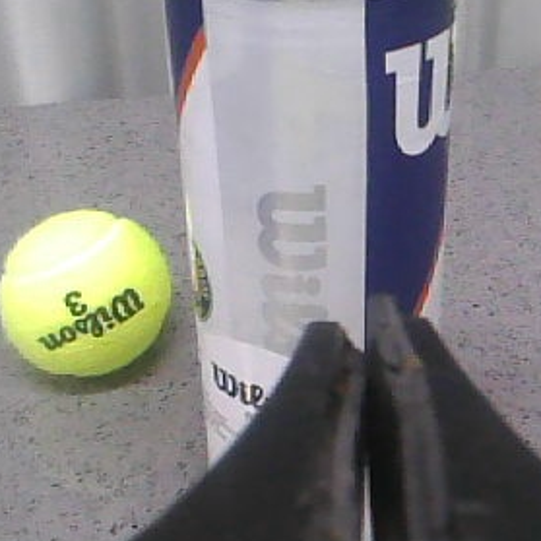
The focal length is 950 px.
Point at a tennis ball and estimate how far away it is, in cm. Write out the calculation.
Location: (86, 276)
Opposite edges: (84, 210), (84, 375)
Size in the image = 375 - 210 = 165 px
Real size ≈ 6.5 cm
Depth = focal length × real size / size in the image = 950 × 6.5 / 165 = 37.4 cm
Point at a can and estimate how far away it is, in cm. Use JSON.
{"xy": [311, 4], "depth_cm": 20.7}
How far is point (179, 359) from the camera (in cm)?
40.7
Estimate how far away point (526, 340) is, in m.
0.42
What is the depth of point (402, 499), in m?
0.08
